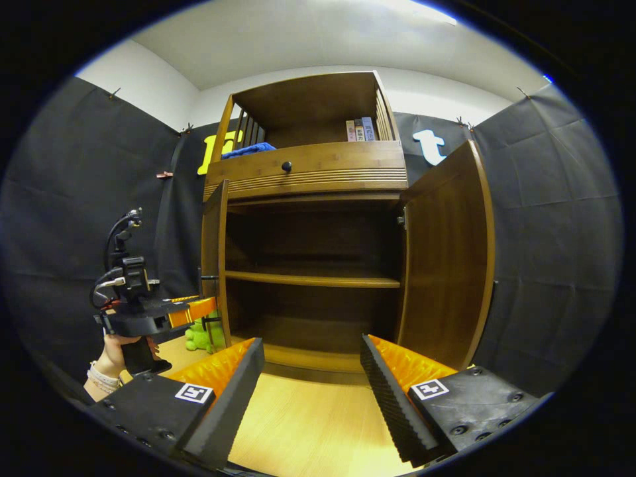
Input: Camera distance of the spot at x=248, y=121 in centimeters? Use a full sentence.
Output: The estimated depth of the spot at x=248, y=121 from the camera is 80.9cm.
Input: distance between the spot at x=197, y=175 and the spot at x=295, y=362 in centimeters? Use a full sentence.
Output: The distance separating the spot at x=197, y=175 and the spot at x=295, y=362 is roughly 116.4cm.
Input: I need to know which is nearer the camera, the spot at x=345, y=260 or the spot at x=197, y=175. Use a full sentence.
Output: Between the spot at x=345, y=260 and the spot at x=197, y=175, the lens is nearest to the spot at x=345, y=260.
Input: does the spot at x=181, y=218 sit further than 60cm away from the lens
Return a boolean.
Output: True
